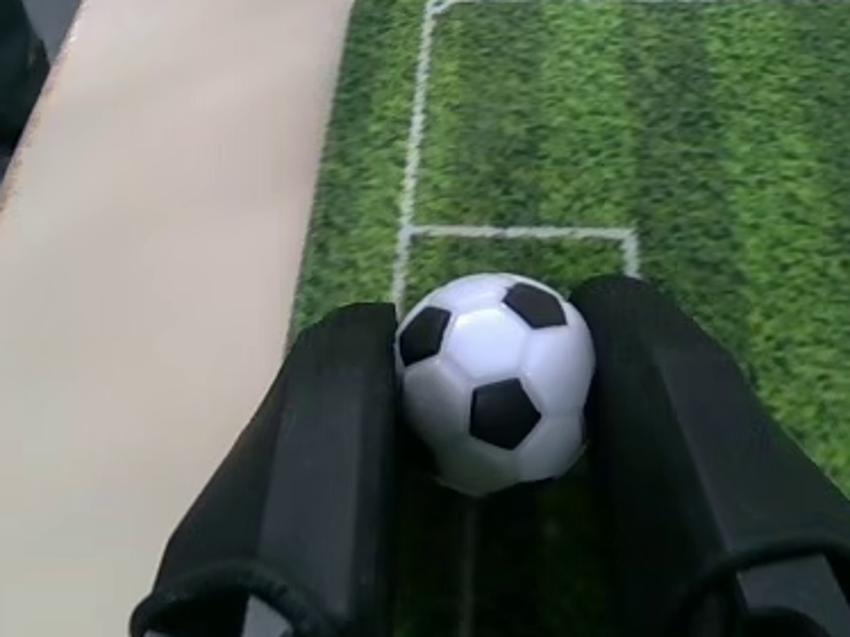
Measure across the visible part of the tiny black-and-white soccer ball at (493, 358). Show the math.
Actual size ≈ 2.0 cm
Opposite edges: (473, 276), (524, 481)
Size in pixels = √((524 - 473)² + (481 - 276)²) = 211 px
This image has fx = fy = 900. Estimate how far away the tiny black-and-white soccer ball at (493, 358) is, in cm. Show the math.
Distance = focal length · actual size / size in pixels = 900 · 2.0 / 211 = 8.5 cm
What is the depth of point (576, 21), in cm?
13.6
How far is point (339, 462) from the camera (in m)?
0.066
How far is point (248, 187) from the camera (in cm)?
12.8
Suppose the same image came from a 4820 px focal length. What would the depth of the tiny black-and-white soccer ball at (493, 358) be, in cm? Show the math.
Distance = focal length · actual size / size in pixels = 4820 · 2.0 / 211 = 45.7 cm
